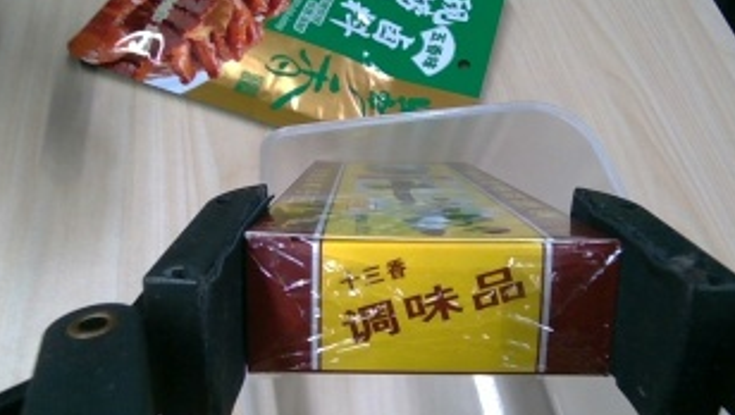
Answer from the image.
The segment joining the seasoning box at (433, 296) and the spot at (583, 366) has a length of 27 mm.
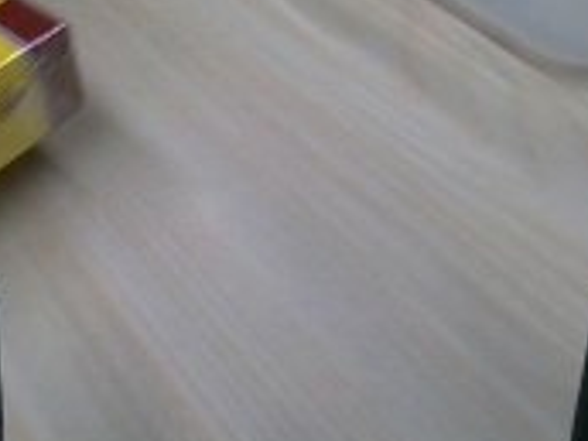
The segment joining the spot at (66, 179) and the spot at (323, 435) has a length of 88 mm.
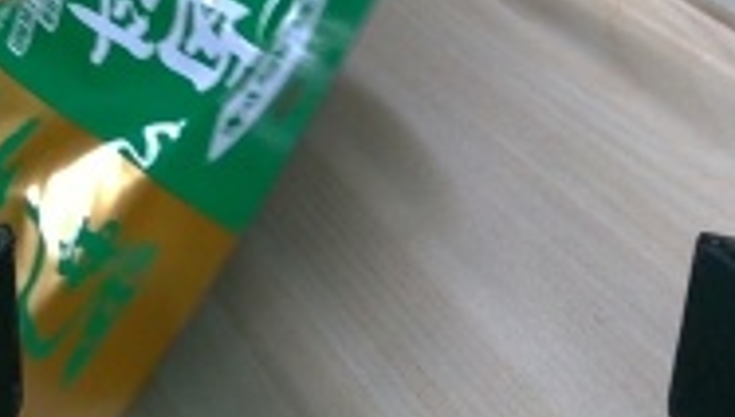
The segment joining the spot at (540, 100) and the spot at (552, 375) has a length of 69 mm.
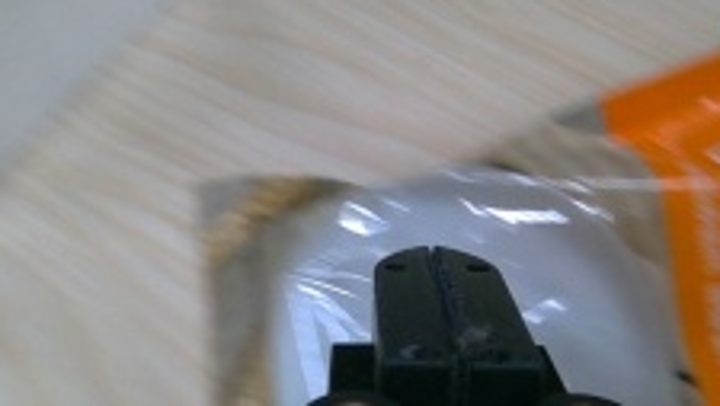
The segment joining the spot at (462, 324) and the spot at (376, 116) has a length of 136 mm.
